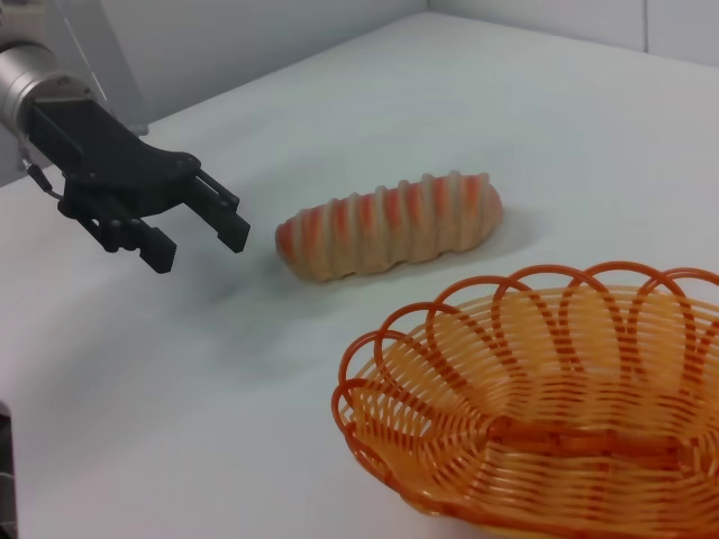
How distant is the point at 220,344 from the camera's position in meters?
0.42

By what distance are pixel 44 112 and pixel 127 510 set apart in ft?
0.75

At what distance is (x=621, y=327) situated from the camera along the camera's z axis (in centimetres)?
31.0

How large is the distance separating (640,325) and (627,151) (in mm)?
211

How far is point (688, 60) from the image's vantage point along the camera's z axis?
574mm

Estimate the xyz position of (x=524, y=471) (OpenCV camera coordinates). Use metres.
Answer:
(0.066, 0.084, 0.286)

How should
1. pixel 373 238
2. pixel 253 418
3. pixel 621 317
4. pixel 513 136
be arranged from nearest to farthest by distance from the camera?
pixel 621 317, pixel 253 418, pixel 373 238, pixel 513 136

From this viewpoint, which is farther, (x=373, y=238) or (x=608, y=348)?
(x=373, y=238)

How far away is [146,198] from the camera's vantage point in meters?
0.39

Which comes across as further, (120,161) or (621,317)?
(120,161)

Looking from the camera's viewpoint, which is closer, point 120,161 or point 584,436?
point 584,436

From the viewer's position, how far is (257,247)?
1.673ft

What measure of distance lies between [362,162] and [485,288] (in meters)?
0.23

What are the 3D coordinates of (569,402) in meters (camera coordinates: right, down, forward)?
(0.090, 0.059, 0.306)

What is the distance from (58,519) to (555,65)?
55.4 centimetres

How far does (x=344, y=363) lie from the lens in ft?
1.15

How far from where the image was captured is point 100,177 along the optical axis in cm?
37.5

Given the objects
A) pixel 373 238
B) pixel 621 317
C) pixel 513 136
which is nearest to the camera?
pixel 621 317

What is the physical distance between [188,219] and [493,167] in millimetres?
260

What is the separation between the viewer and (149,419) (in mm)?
377

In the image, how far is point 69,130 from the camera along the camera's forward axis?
0.39 metres

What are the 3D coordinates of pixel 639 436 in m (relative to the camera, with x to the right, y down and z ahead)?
(0.113, 0.068, 0.284)

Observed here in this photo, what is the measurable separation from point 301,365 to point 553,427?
14.5cm
